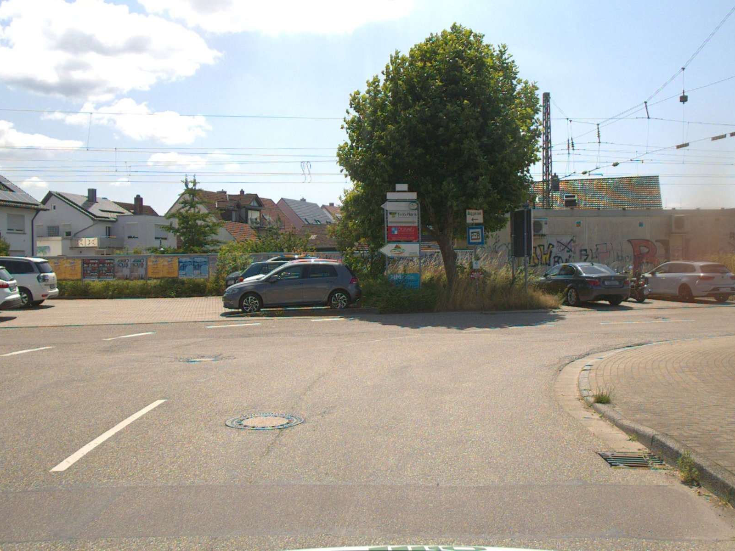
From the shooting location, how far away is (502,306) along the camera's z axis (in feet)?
77.5

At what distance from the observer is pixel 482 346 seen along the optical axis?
14621 mm

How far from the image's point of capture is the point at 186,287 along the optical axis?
103ft

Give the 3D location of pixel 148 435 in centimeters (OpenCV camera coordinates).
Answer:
(-203, 142, 695)

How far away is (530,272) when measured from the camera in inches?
1183

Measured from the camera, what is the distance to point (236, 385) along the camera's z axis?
990 cm

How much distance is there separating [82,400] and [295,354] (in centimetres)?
477

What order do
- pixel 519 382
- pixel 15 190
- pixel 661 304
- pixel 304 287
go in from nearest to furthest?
pixel 519 382 → pixel 304 287 → pixel 661 304 → pixel 15 190

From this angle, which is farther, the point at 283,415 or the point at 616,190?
the point at 616,190

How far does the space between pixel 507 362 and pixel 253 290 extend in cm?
1150

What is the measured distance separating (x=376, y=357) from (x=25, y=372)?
5636mm

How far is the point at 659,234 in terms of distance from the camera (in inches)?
1291

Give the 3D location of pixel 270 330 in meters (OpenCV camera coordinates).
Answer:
(-2.44, 1.32, 18.85)

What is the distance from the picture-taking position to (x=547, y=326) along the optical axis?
19.0 meters

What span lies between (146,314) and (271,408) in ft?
51.5

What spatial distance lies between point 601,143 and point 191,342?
3354 centimetres

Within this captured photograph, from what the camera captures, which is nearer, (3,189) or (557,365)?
(557,365)

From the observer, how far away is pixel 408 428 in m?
7.18

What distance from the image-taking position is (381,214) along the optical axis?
2428 centimetres

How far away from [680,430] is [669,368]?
4.59 meters

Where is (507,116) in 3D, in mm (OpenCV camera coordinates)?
(4399, -4764, 23138)

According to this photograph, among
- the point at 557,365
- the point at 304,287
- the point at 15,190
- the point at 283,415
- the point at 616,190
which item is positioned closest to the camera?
the point at 283,415

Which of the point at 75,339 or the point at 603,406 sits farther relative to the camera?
the point at 75,339
